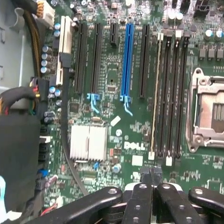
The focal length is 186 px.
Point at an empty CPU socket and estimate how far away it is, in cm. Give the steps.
Position in the image: (219, 111)
Edge pixels: (217, 147), (222, 77)
Size in the image = sqrt((222 - 217)^2 + (147 - 77)^2) = 70 px
Actual size: about 8.3 cm
Distance = focal length * actual size / size in the image = 186 * 8.3 / 70 = 22.1 cm
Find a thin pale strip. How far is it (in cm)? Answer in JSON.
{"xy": [156, 92], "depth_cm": 22.8}
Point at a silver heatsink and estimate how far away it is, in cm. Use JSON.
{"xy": [88, 141], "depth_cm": 23.2}
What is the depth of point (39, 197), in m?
0.231
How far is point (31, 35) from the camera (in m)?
0.228
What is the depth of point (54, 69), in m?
0.244
